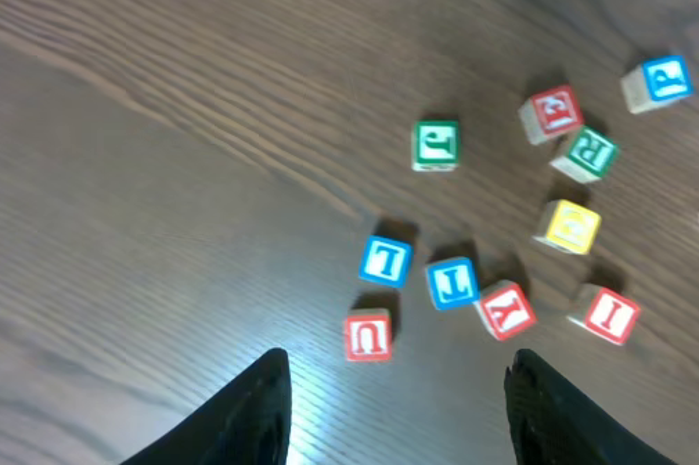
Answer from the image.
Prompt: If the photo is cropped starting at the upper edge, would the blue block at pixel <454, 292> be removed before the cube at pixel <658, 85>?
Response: no

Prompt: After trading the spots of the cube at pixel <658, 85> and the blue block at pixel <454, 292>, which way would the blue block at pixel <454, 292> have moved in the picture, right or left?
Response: right

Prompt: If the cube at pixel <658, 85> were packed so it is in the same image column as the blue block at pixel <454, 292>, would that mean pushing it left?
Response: yes

